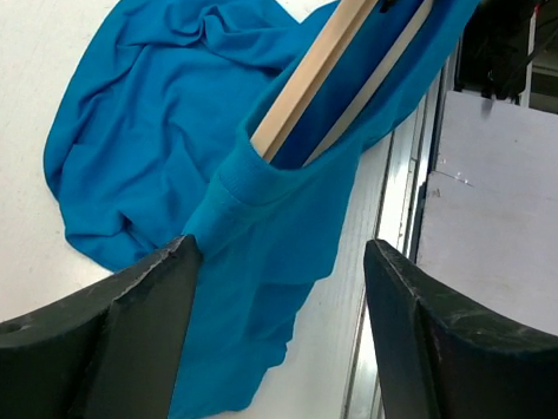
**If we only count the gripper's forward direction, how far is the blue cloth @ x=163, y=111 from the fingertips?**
27.1 cm

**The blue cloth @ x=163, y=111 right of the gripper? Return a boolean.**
false

